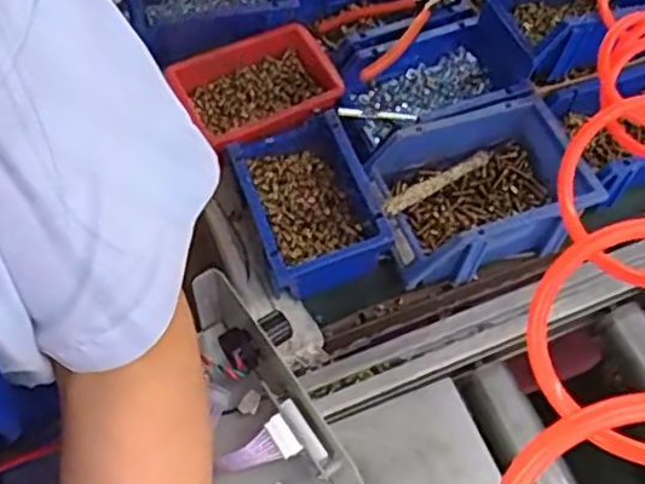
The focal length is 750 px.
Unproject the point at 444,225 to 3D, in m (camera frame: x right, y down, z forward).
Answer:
(0.110, -0.015, 0.672)

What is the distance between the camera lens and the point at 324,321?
645mm

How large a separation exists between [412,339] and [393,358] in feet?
0.083

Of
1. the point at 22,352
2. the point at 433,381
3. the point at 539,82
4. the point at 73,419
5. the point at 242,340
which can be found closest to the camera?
the point at 22,352

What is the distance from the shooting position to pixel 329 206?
0.670m

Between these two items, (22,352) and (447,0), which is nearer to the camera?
(22,352)

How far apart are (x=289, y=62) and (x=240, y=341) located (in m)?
0.385

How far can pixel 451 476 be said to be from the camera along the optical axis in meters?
0.609

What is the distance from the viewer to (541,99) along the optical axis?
678 mm

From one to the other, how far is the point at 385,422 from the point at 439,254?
0.147 metres

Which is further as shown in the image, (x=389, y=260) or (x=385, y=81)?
(x=385, y=81)

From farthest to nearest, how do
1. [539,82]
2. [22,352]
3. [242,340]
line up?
[539,82], [242,340], [22,352]

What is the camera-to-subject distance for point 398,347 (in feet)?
2.170

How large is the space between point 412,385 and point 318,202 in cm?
18.0

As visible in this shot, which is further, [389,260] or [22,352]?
[389,260]

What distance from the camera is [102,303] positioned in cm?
30.1

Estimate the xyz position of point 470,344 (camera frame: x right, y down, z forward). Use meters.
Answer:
(0.131, 0.091, 0.664)

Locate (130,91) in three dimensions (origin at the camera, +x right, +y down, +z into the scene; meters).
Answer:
(-0.081, -0.063, 0.315)

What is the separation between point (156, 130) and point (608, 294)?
511 mm

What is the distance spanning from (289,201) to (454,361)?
0.203m

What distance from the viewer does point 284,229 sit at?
649 millimetres

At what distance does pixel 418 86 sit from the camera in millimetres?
741

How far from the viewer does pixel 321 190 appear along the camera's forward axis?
0.676 meters
